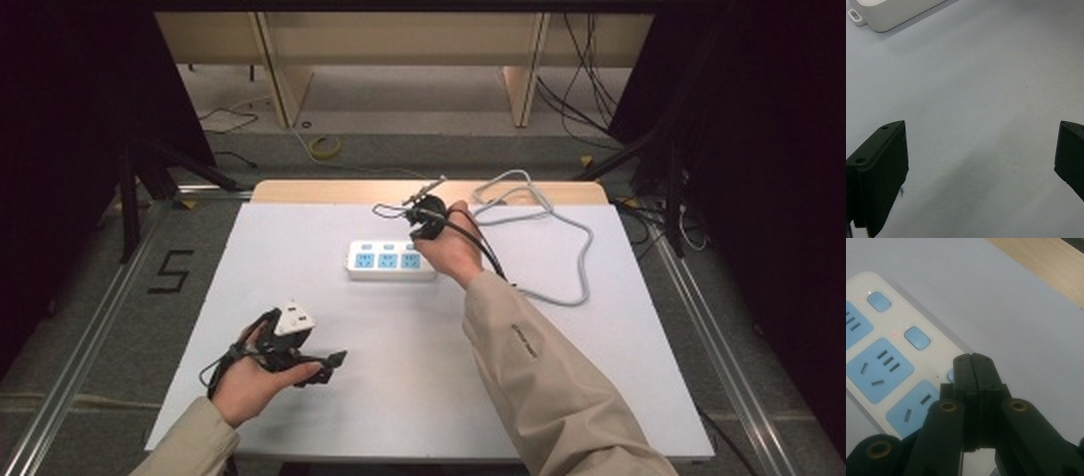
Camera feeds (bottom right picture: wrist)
> How much distance separates the camera from the small square blue button @ (917, 338) (inches)? No need to be exact. Just the number.
6
